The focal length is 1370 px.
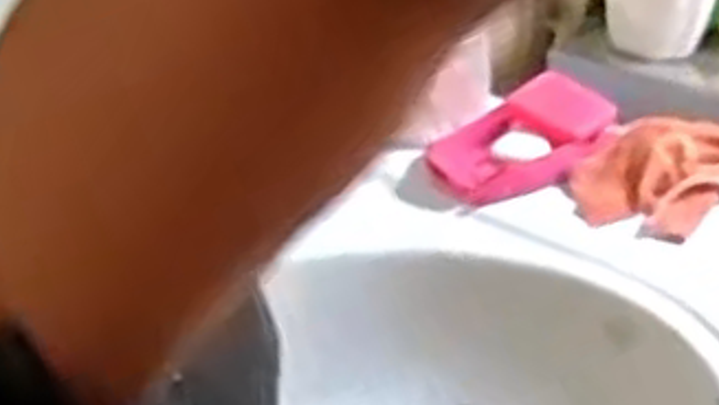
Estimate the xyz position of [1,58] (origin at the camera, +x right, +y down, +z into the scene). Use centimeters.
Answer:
(-8.2, -3.3, 30.9)

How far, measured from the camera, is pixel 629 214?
0.848 meters

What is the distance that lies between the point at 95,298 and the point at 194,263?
23 millimetres

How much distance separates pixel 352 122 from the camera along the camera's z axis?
299mm

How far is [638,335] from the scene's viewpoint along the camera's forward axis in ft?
2.638

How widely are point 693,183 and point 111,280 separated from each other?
621 mm

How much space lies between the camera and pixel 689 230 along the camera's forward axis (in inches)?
32.81

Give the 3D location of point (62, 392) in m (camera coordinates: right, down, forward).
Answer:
(-0.065, 0.042, 0.300)

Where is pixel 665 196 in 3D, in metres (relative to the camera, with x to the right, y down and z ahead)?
(0.187, -0.004, 0.850)

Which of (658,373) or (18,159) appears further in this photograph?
(658,373)

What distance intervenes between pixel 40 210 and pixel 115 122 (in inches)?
1.03

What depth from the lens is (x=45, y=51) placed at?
0.295m

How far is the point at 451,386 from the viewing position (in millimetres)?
813

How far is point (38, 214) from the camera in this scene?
291 millimetres

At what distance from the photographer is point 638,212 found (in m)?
0.845

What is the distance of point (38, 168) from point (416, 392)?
54.6 centimetres

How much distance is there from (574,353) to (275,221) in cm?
53.0

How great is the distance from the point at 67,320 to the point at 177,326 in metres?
0.025

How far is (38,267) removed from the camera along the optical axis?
0.292 m

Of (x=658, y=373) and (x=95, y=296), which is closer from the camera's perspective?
(x=95, y=296)
